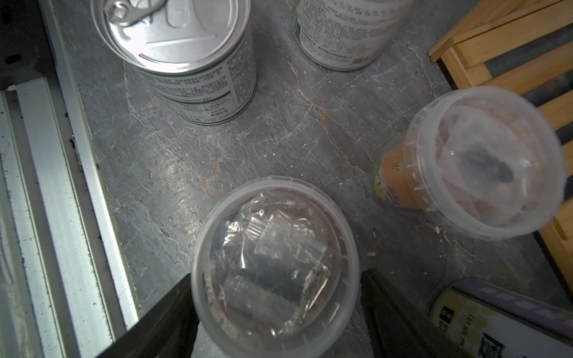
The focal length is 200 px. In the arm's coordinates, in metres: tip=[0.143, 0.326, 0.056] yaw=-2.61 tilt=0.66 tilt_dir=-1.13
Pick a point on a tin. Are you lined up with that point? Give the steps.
Tin: at (343, 30)
Spot straight below the gripper: (283, 287)
Offset right in the picture: about 0.038 m
Offset up in the picture: about 0.144 m
Picture right, in the arm's axes = (cos(yaw), sin(yaw)) = (cos(-2.61), sin(-2.61)) = (-0.862, -0.507)
Picture up, in the arm's axes = (-sin(yaw), cos(yaw)) = (0.507, -0.862)
Move = offset right * picture right + offset up * picture up = 0.038 * (-0.862, -0.507) + 0.144 * (0.507, -0.862) = (0.040, -0.143) m
New position = tip + move = (0.143, 0.326) + (0.040, -0.143) = (0.183, 0.183) m
Length of the move = sqrt(0.040^2 + (-0.143)^2) = 0.148 m
Lined up (within 0.02 m)? 0.148 >= 0.02, so no
